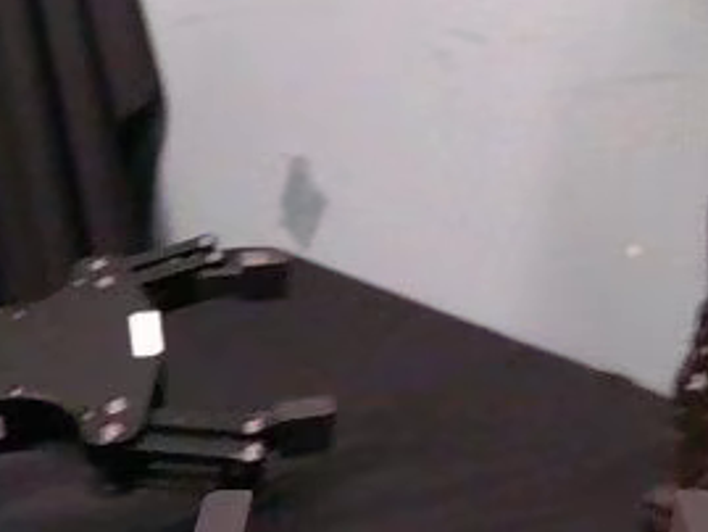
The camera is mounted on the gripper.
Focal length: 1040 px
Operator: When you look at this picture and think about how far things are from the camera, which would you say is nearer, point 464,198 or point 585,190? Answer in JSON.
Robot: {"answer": "point 585,190"}
